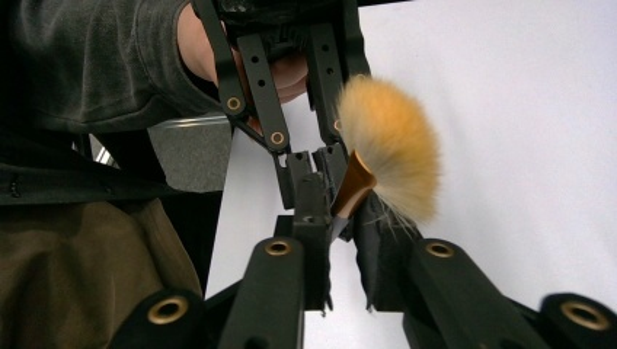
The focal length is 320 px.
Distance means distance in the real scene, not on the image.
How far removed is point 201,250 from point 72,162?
7.05 inches

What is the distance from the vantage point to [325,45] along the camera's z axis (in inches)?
5.72

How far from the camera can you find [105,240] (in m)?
0.337

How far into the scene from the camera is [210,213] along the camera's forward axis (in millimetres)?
413

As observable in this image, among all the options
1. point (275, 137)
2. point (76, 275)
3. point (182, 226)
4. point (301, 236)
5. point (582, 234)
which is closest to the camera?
point (301, 236)

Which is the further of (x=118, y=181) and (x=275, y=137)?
(x=118, y=181)

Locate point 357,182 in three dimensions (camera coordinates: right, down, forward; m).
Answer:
(0.012, 0.002, 0.080)

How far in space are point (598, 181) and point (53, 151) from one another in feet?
1.714

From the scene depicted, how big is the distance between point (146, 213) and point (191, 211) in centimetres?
5.3

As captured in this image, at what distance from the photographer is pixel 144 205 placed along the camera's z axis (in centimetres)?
40.5

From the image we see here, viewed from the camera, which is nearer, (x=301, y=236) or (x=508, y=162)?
(x=301, y=236)

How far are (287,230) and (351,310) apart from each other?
0.161 metres

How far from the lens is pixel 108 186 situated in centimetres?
37.5

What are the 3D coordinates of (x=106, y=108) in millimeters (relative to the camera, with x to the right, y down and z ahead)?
(-195, -64, 304)

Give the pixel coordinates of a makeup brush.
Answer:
(386, 165)

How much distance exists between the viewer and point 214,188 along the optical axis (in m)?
1.072

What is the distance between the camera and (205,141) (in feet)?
3.937

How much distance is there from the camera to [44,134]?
353 mm
